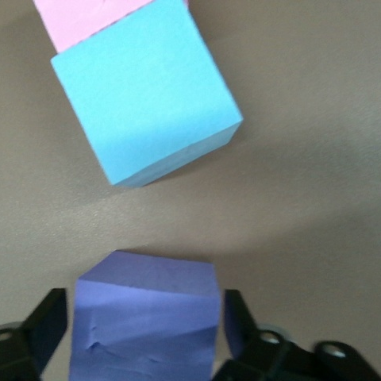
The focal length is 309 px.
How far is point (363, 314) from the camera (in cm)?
17.0
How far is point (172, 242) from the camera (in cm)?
18.2
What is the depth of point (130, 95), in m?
0.123
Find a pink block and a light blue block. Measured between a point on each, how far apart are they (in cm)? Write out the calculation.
Pink block: pixel (94, 19), depth ≈ 12.8 cm
Light blue block: pixel (147, 98), depth ≈ 12.2 cm
Gap across the image ≈ 4.2 cm
Depth gap = 12.8 - 12.2 = 0.6 cm
Straight-line distance = √(gap across the image² + depth gap²) = √(4.2² + 0.6²) = 4.2 cm
